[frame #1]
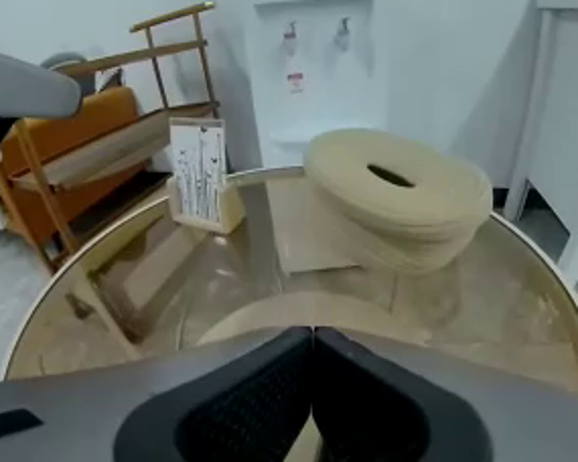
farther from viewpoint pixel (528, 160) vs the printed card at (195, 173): pixel (528, 160)
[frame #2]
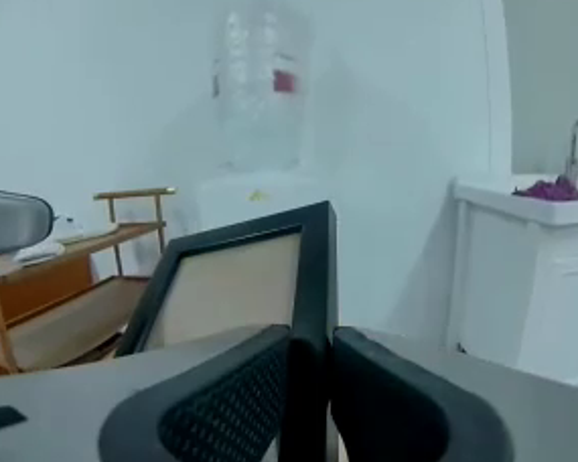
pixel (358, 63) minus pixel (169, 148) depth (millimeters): -186
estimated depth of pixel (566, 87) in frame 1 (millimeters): 574
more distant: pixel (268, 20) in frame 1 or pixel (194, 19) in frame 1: pixel (194, 19) in frame 1
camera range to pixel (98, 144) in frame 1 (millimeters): 806
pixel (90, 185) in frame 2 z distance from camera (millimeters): 1260
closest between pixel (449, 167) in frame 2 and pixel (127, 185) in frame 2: pixel (449, 167) in frame 2
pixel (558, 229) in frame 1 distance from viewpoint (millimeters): 899
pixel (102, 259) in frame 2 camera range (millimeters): 1331
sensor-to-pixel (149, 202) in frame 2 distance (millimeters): 1224
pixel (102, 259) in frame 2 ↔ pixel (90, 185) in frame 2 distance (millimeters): 343
